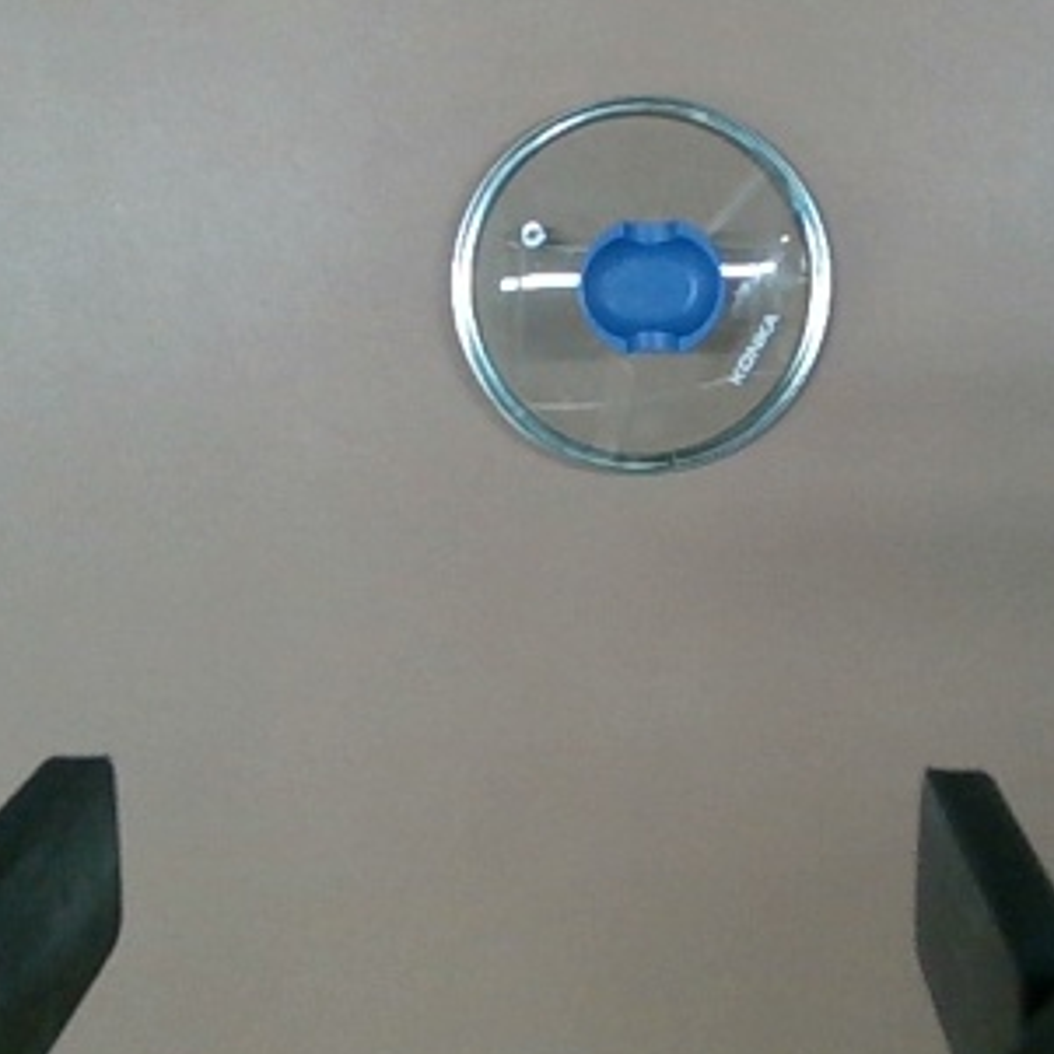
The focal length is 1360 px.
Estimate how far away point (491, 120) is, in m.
0.622
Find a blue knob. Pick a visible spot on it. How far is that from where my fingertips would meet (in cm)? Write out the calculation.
Where the fingertips would meet: pixel (521, 846), depth ≈ 16.4 cm
Blue knob: pixel (653, 292), depth ≈ 57.6 cm
Ahead = object depth − fingertip depth = 57.6 − 16.4 = 41.2 cm
Right of the fingertips ≈ 3.0 cm
Down from the fingertips ≈ -8.0 cm
Distance = √(ahead² + right² + down²) = √(41.2² + 3.0² + (-8.0)²) = 42.1 cm
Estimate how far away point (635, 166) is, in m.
0.625
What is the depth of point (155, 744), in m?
0.624
